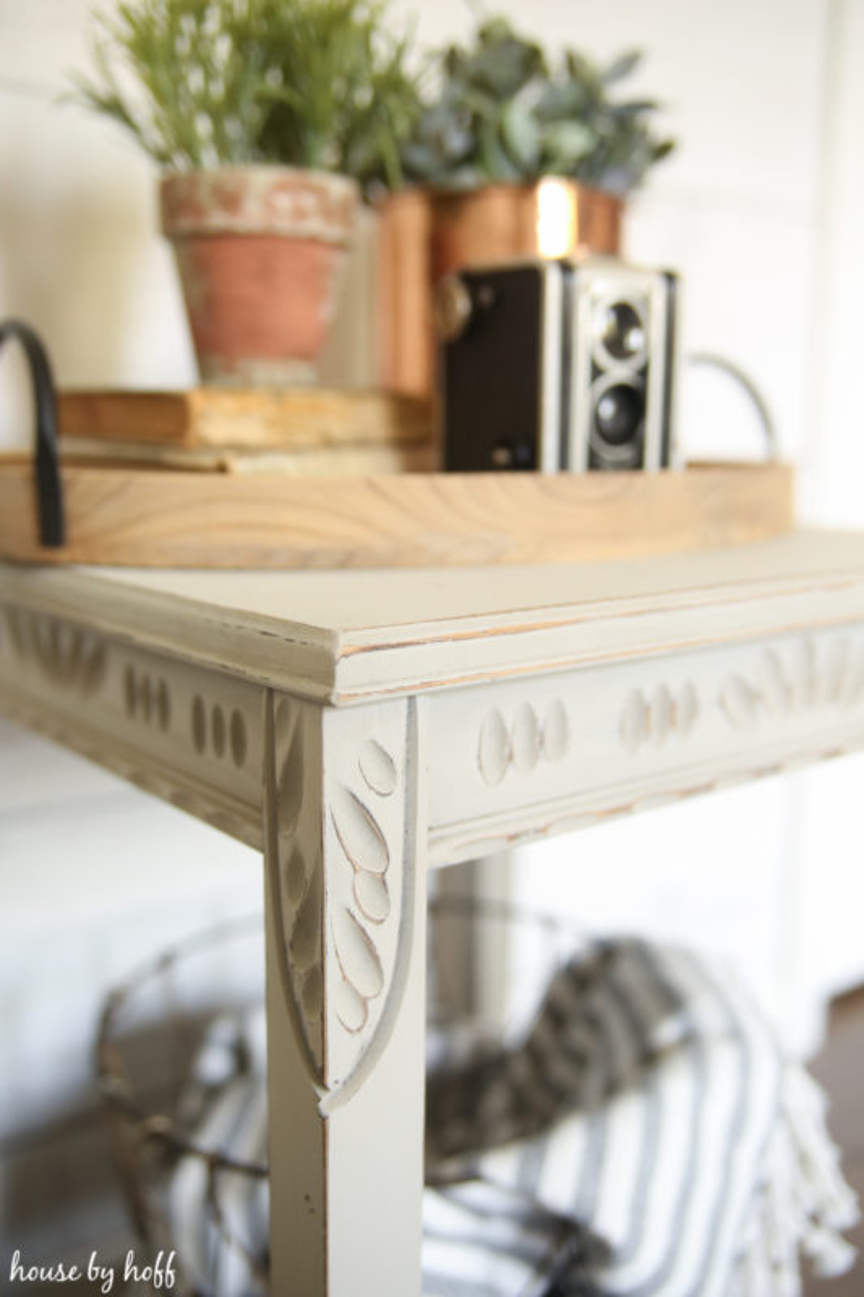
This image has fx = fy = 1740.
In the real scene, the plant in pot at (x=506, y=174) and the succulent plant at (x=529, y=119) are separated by 3.5 cm, point to point.
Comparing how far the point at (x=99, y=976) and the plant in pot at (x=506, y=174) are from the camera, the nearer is the plant in pot at (x=506, y=174).
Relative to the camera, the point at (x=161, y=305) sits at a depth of 119.5 cm.
